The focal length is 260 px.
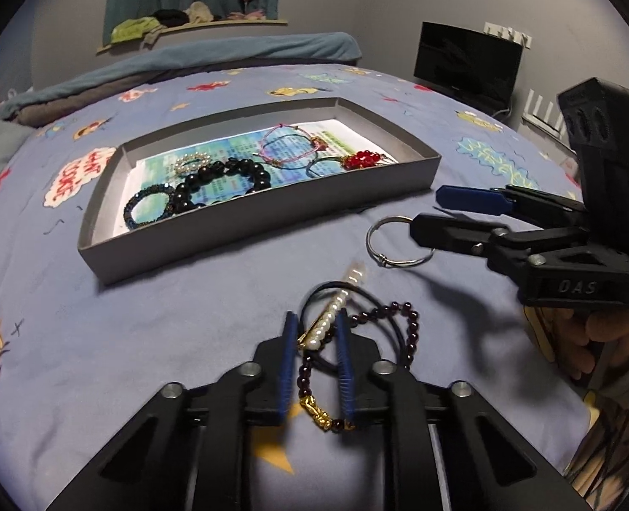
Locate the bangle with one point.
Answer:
(396,241)

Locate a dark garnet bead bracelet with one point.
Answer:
(412, 333)

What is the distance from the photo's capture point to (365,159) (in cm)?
23.1

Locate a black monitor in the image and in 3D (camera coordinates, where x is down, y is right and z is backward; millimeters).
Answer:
(469, 66), at (-1080, 880, -979)

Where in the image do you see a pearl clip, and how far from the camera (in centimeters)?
(333,319), 12.3 centimeters

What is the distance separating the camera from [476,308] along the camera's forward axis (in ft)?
0.44

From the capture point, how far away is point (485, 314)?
0.13 metres

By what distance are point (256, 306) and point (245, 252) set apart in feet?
0.13

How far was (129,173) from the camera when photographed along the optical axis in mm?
230

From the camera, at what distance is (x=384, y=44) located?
5.107 feet

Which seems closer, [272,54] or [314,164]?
[314,164]

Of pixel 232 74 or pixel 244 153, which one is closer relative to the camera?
pixel 244 153

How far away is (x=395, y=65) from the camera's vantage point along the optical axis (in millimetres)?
1586

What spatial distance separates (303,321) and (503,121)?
1.56m

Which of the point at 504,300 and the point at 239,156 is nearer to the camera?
the point at 504,300

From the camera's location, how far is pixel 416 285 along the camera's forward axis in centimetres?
14.3

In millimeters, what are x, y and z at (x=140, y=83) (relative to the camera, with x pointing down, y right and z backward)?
(-681, -692, -681)

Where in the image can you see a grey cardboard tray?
[250,226]

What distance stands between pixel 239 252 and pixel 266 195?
3.9cm

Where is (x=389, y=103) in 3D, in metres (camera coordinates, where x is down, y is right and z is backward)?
(-0.318, 0.156, -0.460)

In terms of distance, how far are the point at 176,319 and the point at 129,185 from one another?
0.18 m

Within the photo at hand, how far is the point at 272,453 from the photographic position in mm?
84
